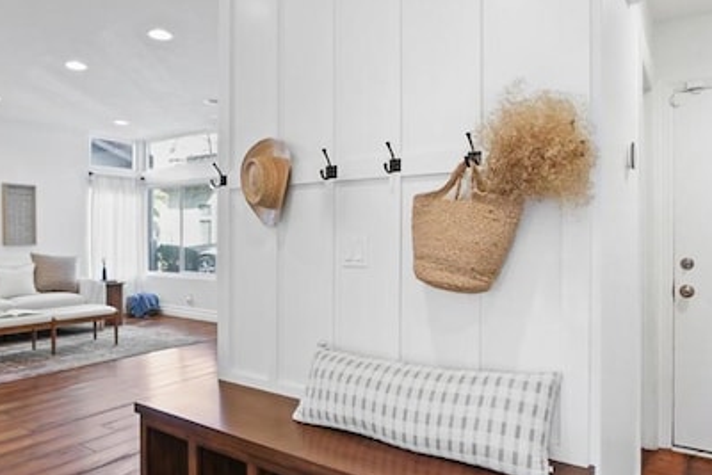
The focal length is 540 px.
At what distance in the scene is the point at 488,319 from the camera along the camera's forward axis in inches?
67.6

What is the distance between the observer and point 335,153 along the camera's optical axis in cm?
208

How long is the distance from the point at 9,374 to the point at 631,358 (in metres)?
4.49

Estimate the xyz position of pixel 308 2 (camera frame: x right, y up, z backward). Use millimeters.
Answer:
(-191, 934, -2175)

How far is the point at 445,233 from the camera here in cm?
161

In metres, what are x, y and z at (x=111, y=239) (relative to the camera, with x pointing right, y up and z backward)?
(-3.52, -0.03, -7.66)

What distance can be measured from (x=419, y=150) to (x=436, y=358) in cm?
70

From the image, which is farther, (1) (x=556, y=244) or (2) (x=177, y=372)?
(2) (x=177, y=372)

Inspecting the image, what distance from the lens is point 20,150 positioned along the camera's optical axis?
21.5 feet

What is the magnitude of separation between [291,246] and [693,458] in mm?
2547

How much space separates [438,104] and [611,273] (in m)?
0.77

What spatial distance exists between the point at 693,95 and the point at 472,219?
2.29m

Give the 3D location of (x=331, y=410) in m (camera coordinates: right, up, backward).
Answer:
(-0.08, -0.57, -1.79)

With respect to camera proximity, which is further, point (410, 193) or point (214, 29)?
point (214, 29)

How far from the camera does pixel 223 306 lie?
8.02 ft

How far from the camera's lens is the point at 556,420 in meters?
1.61

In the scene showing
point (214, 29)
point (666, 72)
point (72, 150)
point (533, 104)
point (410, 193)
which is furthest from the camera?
point (72, 150)

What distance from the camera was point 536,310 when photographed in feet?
5.40

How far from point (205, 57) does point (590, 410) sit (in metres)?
3.91

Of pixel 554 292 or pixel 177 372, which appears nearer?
pixel 554 292

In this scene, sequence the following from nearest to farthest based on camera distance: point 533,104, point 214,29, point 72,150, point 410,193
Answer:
point 533,104, point 410,193, point 214,29, point 72,150

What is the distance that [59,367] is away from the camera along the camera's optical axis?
4.57 meters

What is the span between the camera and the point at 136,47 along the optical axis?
4.11 m
